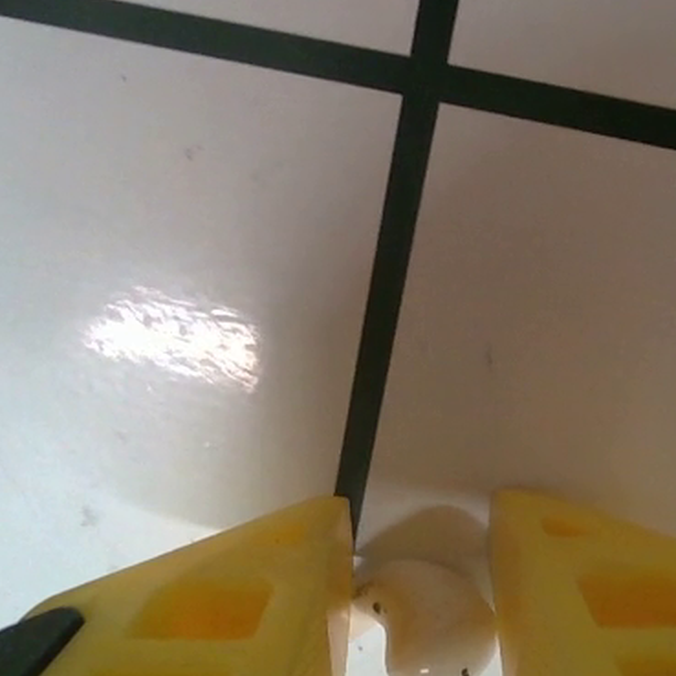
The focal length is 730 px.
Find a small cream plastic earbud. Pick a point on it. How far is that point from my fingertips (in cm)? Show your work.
Where the fingertips would meet: pixel (422, 533), depth ≈ 9.3 cm
Small cream plastic earbud: pixel (436, 620), depth ≈ 8.9 cm
Forward = object depth - fingertip depth = 8.9 - 9.3 = -0.4 cm
Right of the fingertips ≈ 0.2 cm
Down from the fingertips ≈ 0.9 cm
Straight-line distance = √(forward² + right² + down²) = √((-0.4)² + 0.2² + 0.9²) = 1.0 cm
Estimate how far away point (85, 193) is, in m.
0.083
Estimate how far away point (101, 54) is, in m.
0.077
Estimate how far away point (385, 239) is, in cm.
8.1
